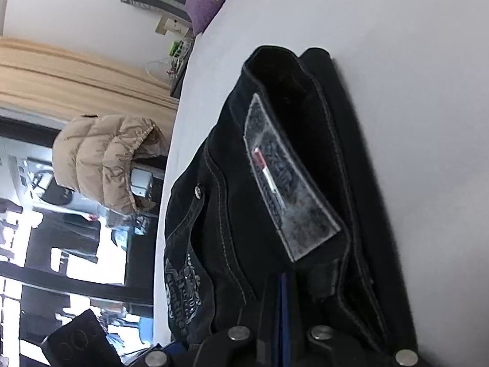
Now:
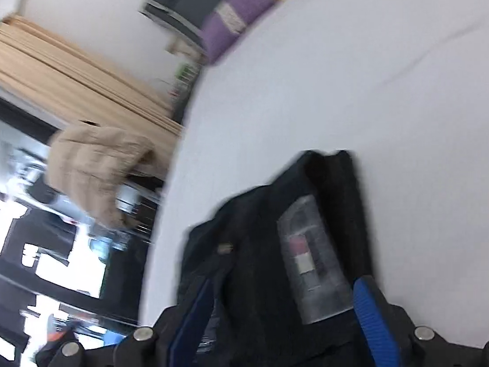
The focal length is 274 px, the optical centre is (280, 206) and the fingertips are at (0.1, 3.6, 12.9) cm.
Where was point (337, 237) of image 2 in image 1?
[303, 141]
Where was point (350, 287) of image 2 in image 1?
[328, 200]
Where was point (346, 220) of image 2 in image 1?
[319, 122]
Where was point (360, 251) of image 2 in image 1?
[338, 156]
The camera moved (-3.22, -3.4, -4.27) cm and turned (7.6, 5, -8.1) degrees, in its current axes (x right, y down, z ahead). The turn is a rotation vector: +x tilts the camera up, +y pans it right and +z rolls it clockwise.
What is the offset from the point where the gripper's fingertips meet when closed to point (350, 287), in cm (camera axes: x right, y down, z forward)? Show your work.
In image 1: (328, 200)
Lens distortion: too large to triangulate
Depth by eye ≈ 17.3 cm
Right of the camera ≈ 4.7 cm
Down from the camera ≈ 5.4 cm
Offset = (right, down, depth) − fingertips = (4.7, 5.4, 17.3) − (0.1, 3.6, 12.9) = (4.6, 1.8, 4.4) cm
Between the fingers? no
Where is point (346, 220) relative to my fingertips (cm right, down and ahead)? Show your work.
In image 1: (319, 122)
Lens distortion: small
Corrected for the turn = (319, 122) rotated by (-7.6, -5, 8.1) degrees = (303, 165)
Disparity in y = 165 − 220 = -55 px
Pixels from centre = 165 − 206 = -41 px
Depth = (focal length × move down − pixels from centre × move ahead) ÷ disparity = (274 × (-3.4) − (-41) × (-4.27)) ÷ (-55) = (-931.6 − 175.07) ÷ (-55) = -1106.67 ÷ (-55) = 20.1 cm
Right of the camera = (x − centre x) × depth ÷ focal length = (346 − 280) × 20.1 ÷ 274 = 4.8 cm
Down from the camera = (y − centre y) × depth ÷ focal length = (220 − 206) × 20.1 ÷ 274 = 1.0 cm
Offset = (right, down, depth) − fingertips = (4.8, 1.0, 20.1) − (0.1, 3.6, 12.9) = (4.7, -2.6, 7.2) cm
Between the fingers? no
